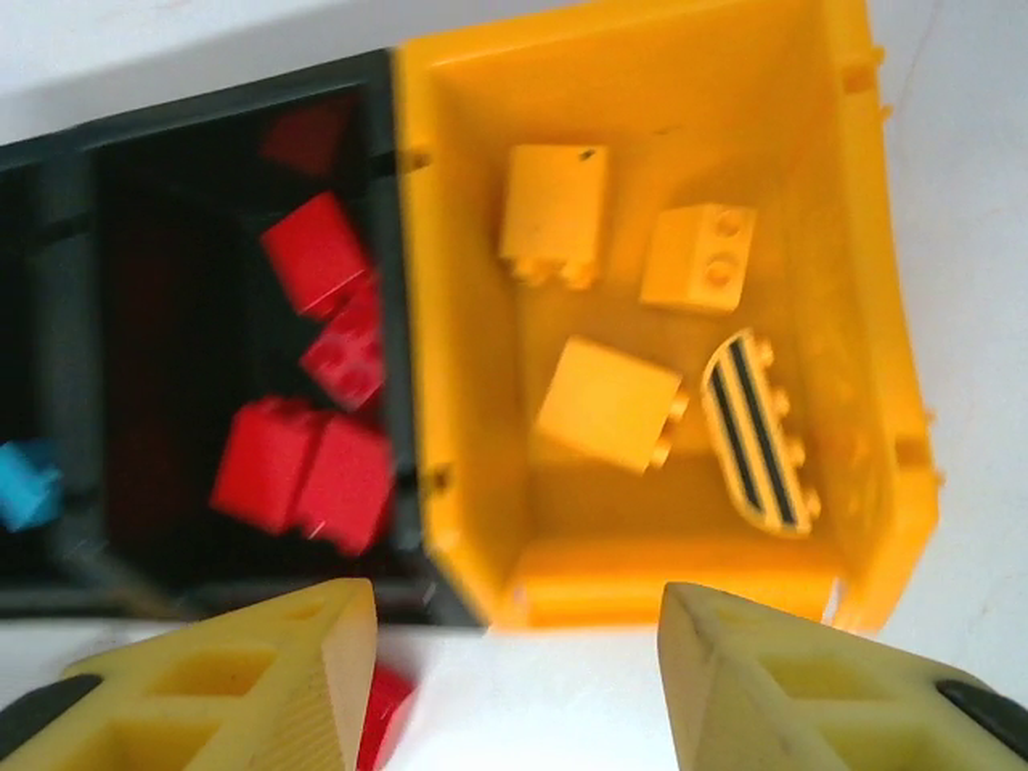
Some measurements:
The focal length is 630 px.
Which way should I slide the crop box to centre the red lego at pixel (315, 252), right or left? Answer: Left
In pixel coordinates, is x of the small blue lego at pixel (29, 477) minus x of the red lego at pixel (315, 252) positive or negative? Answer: Negative
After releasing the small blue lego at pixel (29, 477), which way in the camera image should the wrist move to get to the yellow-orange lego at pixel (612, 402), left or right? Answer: Right
